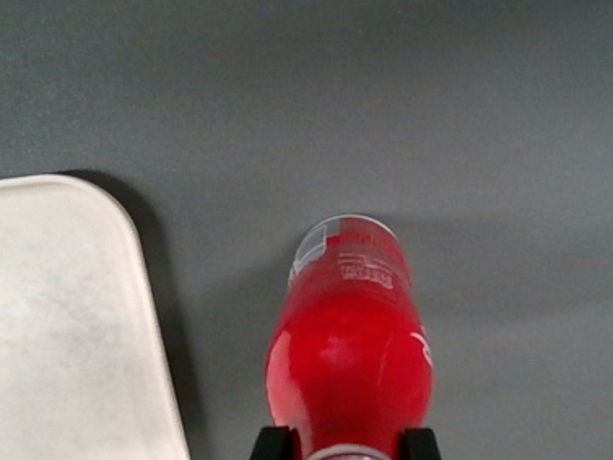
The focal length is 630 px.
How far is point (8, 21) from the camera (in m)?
0.25
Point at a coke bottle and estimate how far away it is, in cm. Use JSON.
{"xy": [348, 356], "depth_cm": 16.7}
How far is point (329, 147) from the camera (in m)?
0.28
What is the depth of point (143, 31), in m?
0.26
